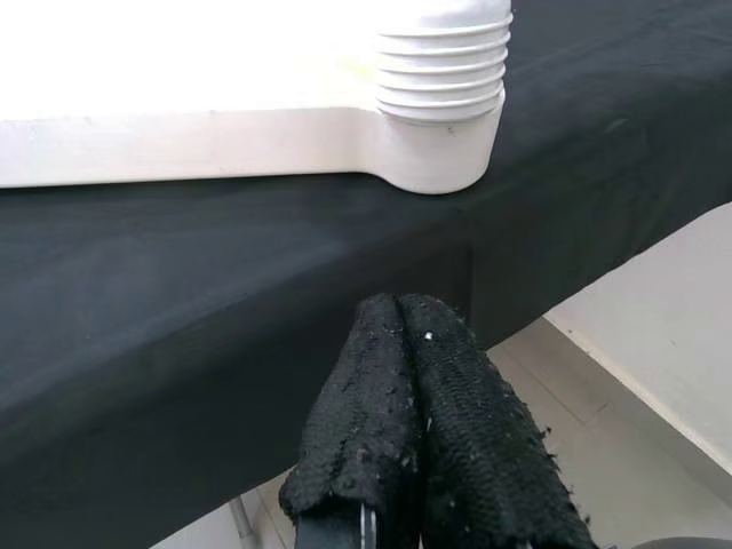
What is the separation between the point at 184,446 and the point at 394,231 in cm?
13.5

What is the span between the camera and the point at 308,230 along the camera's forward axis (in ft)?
0.688

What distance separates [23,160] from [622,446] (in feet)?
3.224

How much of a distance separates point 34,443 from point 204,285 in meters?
0.084

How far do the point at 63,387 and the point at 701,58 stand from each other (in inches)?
15.15

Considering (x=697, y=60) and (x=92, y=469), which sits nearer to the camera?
(x=92, y=469)

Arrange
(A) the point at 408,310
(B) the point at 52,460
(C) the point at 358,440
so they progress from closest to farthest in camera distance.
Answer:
(C) the point at 358,440 → (A) the point at 408,310 → (B) the point at 52,460

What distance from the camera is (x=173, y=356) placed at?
187mm

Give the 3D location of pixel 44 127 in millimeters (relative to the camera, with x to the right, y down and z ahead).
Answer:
(-158, -72, 223)

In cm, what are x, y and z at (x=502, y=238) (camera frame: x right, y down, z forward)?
(7.0, -2.0, 24.4)

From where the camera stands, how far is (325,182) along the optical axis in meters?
0.229

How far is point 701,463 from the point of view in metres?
0.790

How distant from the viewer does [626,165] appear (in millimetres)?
264

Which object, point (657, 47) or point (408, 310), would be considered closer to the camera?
point (408, 310)

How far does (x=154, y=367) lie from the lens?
185 millimetres

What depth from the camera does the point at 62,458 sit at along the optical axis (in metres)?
0.181

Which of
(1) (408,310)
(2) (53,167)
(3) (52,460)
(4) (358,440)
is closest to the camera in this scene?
(4) (358,440)

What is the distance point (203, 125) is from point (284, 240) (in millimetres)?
73

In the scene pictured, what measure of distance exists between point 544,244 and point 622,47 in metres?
0.152

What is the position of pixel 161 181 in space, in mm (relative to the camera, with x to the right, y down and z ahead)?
(-105, -48, 234)

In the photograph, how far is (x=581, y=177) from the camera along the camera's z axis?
25.2cm

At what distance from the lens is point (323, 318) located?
8.25 inches
